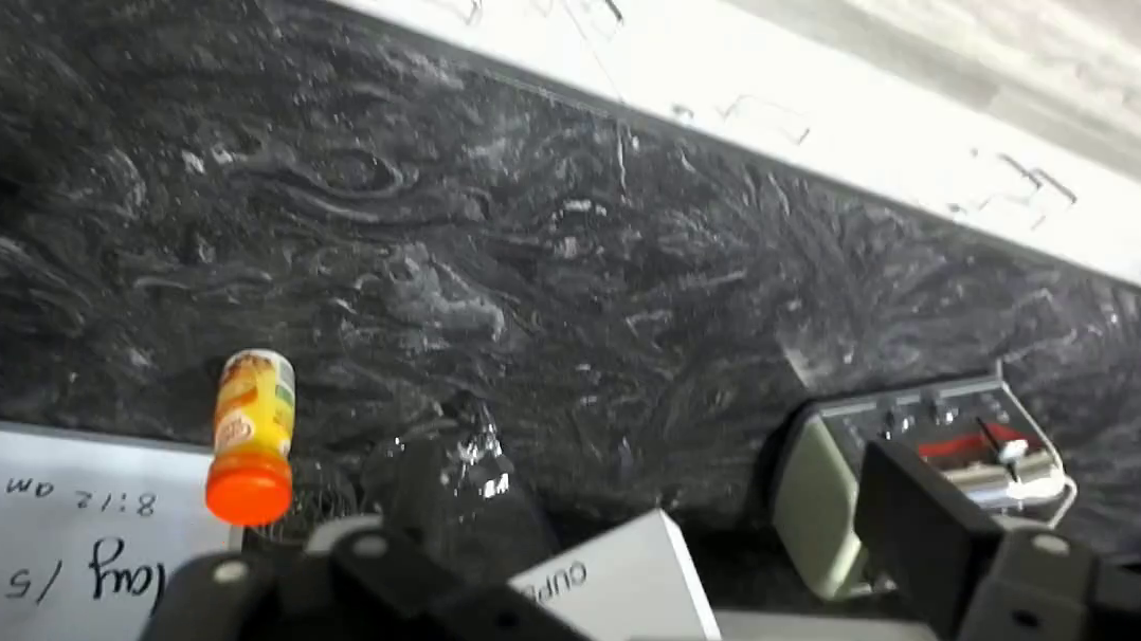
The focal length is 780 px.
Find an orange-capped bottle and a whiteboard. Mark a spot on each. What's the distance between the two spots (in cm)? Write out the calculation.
Orange-capped bottle: pixel (254, 434), depth: about 71.5 cm
Whiteboard: pixel (61, 581), depth: about 74.6 cm
Offset in the image plane: about 24.2 cm
Depth offset = 74.6 - 71.5 = 3.1 cm
Distance = sqrt(offset in the image plane^2 + depth offset^2) = sqrt(24.2^2 + 3.1^2) = 24.4 cm
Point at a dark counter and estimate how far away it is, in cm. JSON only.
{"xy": [412, 287], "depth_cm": 75.0}
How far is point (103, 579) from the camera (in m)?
0.76
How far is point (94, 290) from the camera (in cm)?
68.1
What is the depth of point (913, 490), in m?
0.14
